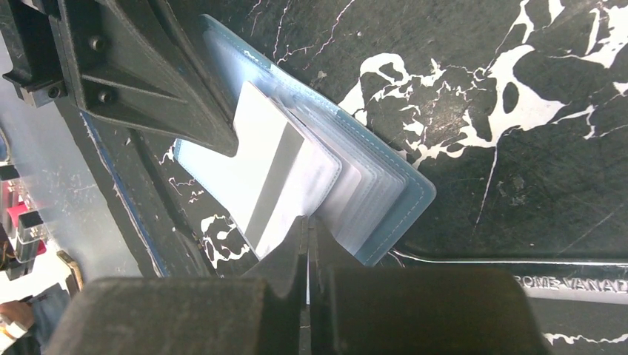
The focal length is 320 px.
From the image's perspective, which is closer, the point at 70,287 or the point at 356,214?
the point at 356,214

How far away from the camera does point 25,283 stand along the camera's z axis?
0.937 metres

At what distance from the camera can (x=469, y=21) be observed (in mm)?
111

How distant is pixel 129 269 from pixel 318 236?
14.59 inches

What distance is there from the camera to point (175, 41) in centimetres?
15.5

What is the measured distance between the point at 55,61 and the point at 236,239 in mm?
147

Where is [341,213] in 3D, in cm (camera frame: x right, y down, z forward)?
(1.1, 1.4, 13.9)

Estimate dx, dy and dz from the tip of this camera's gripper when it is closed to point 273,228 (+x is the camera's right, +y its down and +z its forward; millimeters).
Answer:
(-19, 6, 18)

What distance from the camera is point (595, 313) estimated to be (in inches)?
4.42

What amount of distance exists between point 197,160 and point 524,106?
0.177 meters

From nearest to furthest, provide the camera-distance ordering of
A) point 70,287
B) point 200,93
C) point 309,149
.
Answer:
point 309,149 → point 200,93 → point 70,287

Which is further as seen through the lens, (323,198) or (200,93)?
(200,93)

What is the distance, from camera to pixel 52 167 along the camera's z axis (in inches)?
18.91

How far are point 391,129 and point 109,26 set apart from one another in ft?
0.448

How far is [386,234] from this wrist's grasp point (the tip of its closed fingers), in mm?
35

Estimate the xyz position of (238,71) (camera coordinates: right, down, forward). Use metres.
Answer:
(-0.042, -0.060, 0.174)

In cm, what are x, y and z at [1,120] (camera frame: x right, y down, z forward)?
(-58.9, -11.3, 60.0)

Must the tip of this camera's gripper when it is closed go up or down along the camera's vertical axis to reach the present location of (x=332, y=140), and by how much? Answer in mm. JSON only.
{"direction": "up", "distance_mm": 37}

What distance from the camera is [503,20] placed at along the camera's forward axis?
10.5cm

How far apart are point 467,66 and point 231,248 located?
197mm

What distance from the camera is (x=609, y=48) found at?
3.64 inches

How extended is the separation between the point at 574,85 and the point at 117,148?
361 mm

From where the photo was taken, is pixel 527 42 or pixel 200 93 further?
pixel 200 93

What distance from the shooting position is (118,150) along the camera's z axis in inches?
12.71

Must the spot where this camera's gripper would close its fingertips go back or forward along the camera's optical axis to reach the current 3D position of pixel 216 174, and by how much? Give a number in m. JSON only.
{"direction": "forward", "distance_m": 0.045}

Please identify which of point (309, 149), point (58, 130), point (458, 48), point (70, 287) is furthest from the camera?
point (70, 287)

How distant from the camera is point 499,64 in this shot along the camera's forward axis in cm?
10.9
